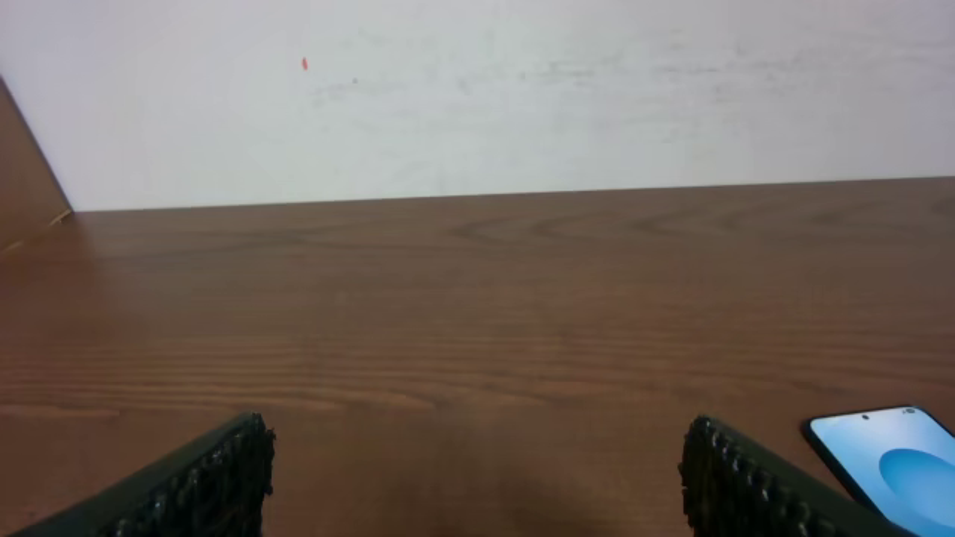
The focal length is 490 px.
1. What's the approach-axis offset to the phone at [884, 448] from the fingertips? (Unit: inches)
5.0 inches
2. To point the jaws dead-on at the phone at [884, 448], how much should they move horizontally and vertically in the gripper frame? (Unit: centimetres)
right by 22.6 centimetres / down by 13.6 centimetres
